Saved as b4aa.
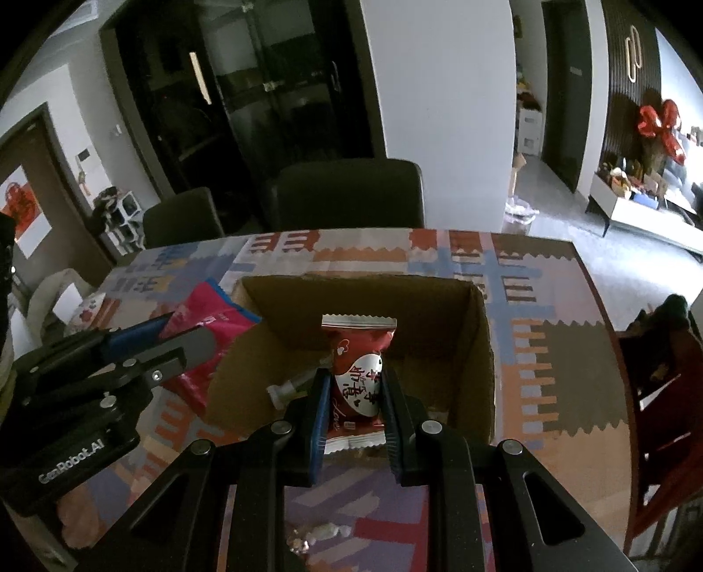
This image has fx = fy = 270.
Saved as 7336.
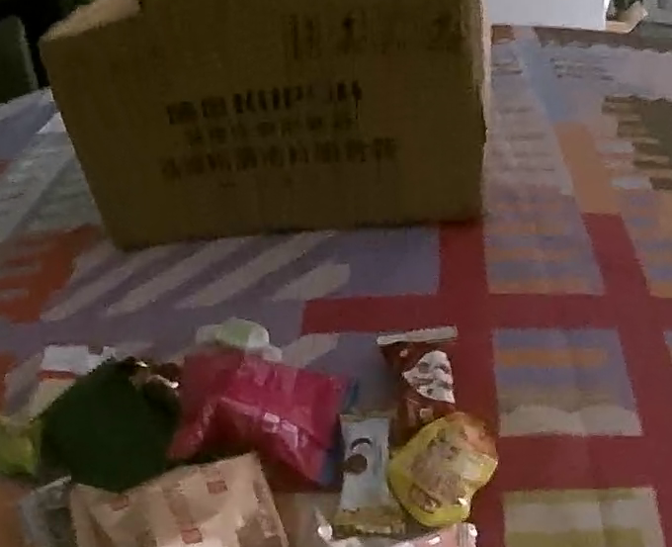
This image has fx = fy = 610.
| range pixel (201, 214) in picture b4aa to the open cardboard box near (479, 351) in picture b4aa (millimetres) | 828 |
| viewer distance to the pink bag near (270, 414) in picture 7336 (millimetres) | 232 |
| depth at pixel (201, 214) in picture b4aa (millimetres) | 706 |
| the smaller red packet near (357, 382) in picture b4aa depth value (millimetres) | 111 |
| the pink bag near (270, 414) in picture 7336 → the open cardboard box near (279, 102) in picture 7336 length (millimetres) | 163 |
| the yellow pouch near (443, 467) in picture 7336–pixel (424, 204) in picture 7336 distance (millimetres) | 172 |
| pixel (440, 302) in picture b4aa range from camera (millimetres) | 237 |
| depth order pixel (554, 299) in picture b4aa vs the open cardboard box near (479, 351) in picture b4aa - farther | pixel (554, 299) in picture b4aa |
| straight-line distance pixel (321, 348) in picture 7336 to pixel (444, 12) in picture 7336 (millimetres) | 171 |
